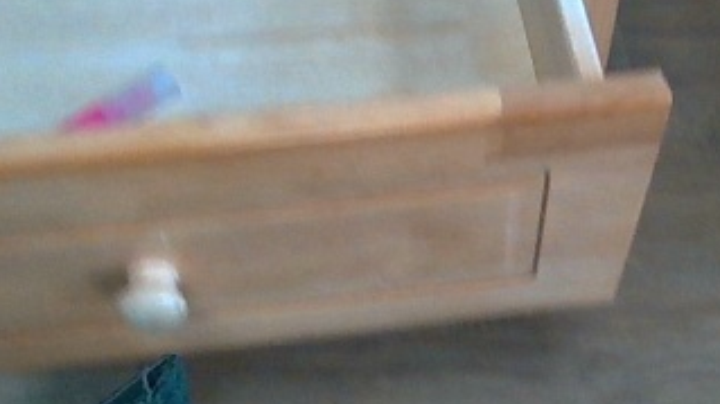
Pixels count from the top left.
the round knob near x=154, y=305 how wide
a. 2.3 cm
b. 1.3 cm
a. 2.3 cm
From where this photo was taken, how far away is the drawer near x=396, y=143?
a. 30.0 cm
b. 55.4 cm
a. 30.0 cm
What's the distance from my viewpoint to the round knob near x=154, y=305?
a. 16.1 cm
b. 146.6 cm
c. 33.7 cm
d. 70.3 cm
c. 33.7 cm
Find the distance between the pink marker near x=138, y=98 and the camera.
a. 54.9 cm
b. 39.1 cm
b. 39.1 cm
